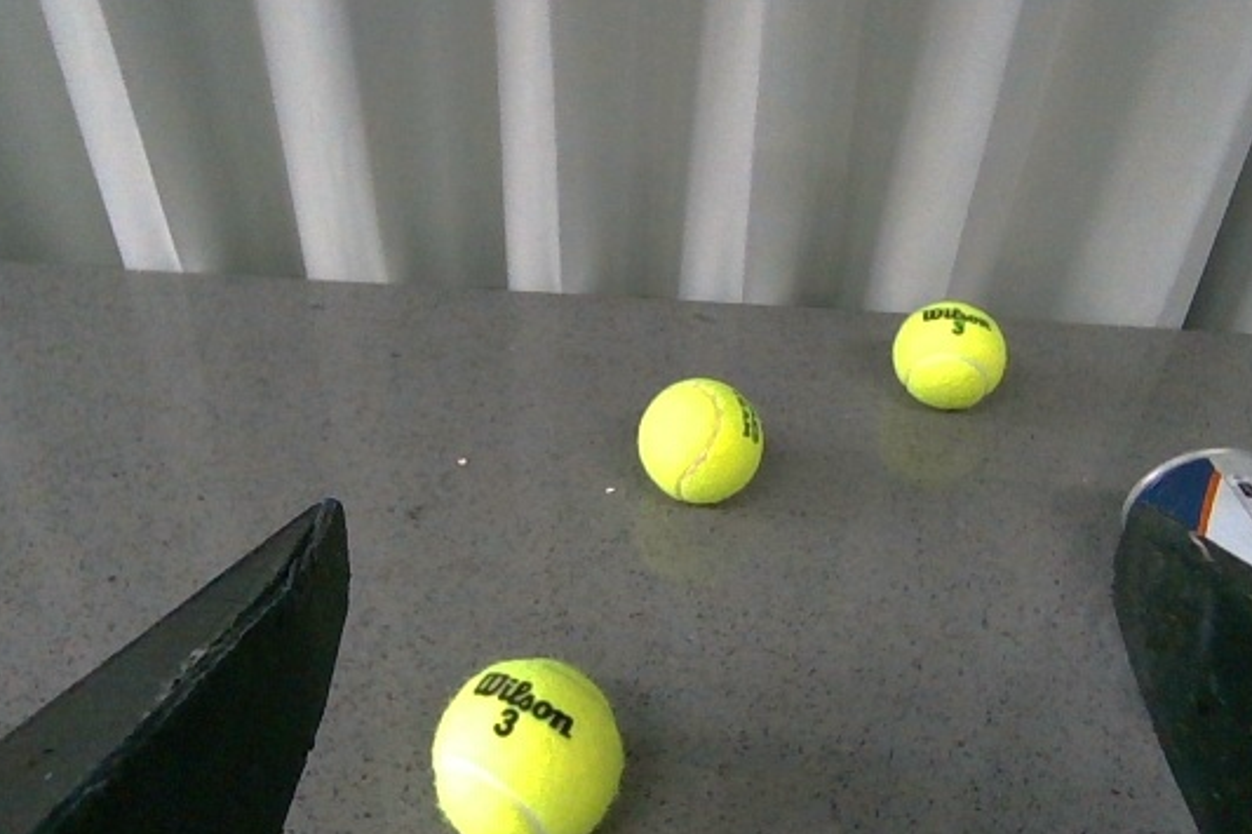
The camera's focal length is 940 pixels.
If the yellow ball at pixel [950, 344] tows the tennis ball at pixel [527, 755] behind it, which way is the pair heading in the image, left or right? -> right
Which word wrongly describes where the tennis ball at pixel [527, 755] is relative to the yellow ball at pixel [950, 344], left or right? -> right
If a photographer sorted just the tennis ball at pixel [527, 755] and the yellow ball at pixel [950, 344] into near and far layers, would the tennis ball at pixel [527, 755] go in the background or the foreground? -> the foreground
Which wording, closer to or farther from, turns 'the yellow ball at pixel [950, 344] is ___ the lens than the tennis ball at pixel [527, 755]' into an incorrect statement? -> closer to
